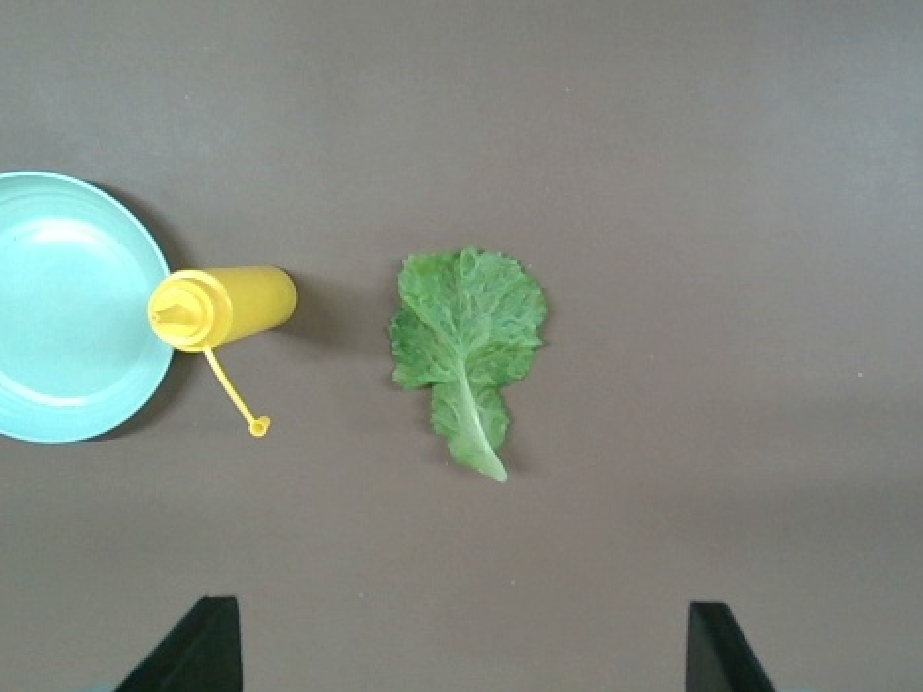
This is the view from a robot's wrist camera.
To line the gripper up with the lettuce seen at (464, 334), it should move 27 mm left and 20 mm up.
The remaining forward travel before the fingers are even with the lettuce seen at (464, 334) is 400 mm.
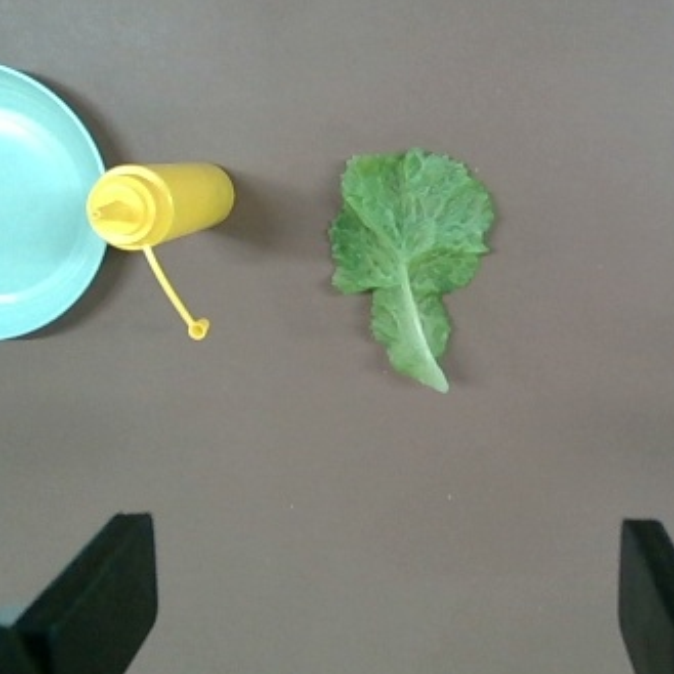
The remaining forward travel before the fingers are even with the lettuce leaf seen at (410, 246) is 402 mm.
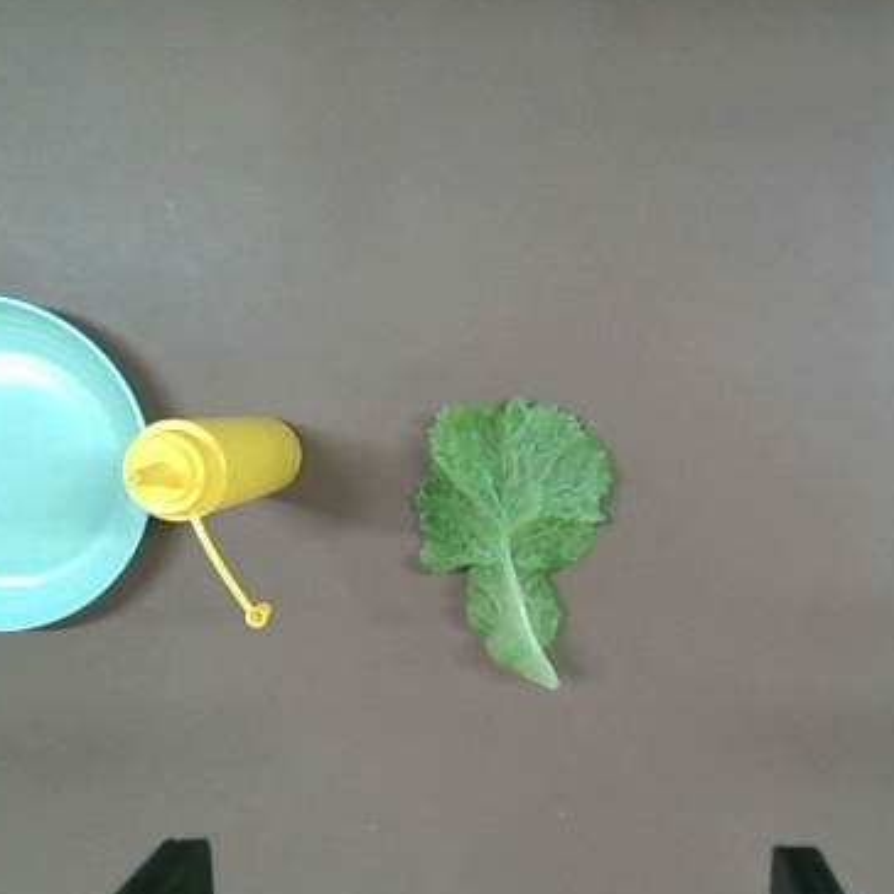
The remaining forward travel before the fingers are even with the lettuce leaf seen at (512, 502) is 403 mm.
